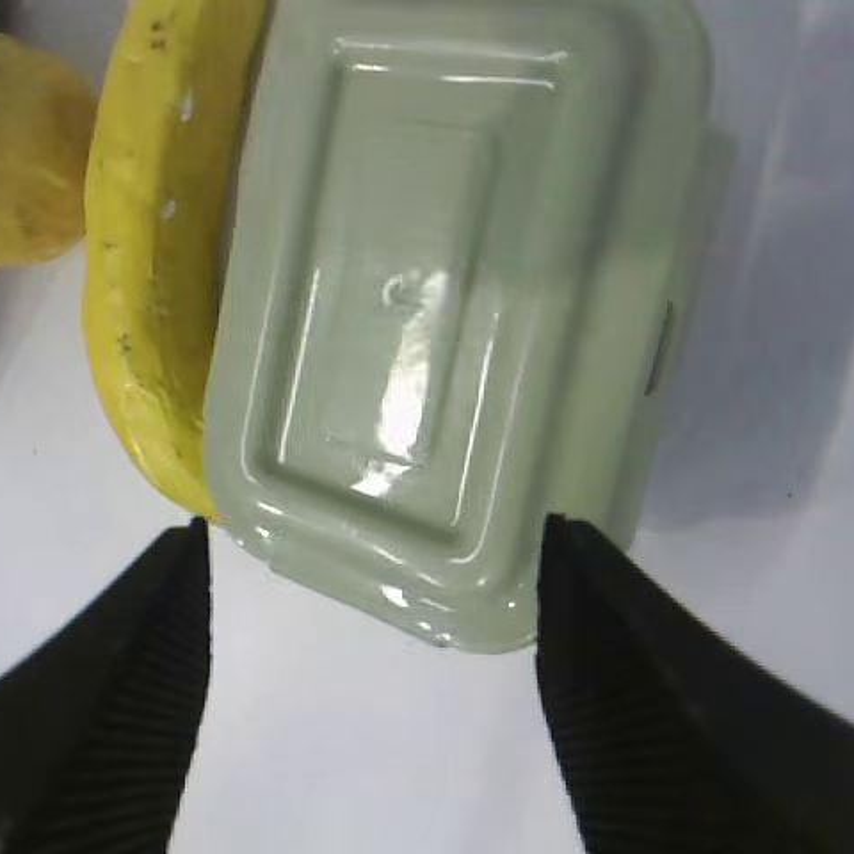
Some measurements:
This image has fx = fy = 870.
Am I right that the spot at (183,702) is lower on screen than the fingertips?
Yes.
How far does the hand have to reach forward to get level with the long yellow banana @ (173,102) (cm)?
Approximately 16.3 cm.
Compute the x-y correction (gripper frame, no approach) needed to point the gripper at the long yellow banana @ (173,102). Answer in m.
0.052 m left, 0.046 m up.
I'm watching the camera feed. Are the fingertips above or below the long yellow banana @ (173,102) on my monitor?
Below.
